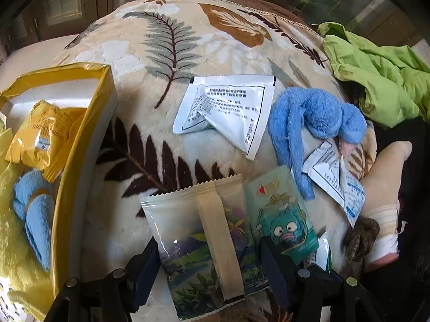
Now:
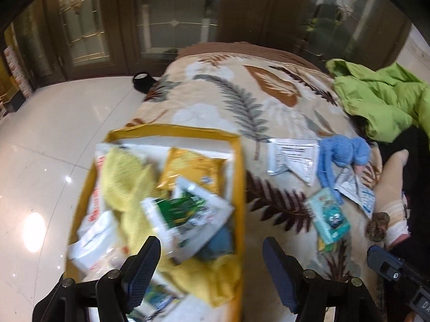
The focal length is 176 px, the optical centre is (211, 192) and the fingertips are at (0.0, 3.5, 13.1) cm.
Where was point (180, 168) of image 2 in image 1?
[22, 129]
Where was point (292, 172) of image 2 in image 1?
[218, 131]
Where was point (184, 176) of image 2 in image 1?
[21, 141]
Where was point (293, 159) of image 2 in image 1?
[225, 109]
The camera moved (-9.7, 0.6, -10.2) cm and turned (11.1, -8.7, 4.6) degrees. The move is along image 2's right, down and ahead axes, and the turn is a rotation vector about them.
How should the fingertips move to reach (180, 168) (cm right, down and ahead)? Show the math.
Match in image 1: (22, 129)
Lens distortion: too large to triangulate
Depth ≈ 19.5 cm
Right of the camera = (x − centre x) × depth ÷ focal length = (180 − 211) × 19.5 ÷ 176 = -3.4 cm
Down from the camera = (y − centre y) × depth ÷ focal length = (168 − 192) × 19.5 ÷ 176 = -2.7 cm
From the fingertips = (right, down, depth) − fingertips = (-3.4, -2.7, 19.5) − (0.0, 3.5, 13.1) = (-3.4, -6.2, 6.4) cm
Between the fingers? no
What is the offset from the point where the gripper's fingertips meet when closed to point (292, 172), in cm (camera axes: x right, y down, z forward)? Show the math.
Match in image 1: (218, 131)
Lens distortion: too large to triangulate
Depth ≈ 24.7 cm
Right of the camera ≈ 12.3 cm
Down from the camera ≈ -3.0 cm
From the fingertips = (right, down, depth) − fingertips = (12.3, -3.0, 24.7) − (0.0, 3.5, 13.1) = (12.3, -6.5, 11.6) cm
Between the fingers? no
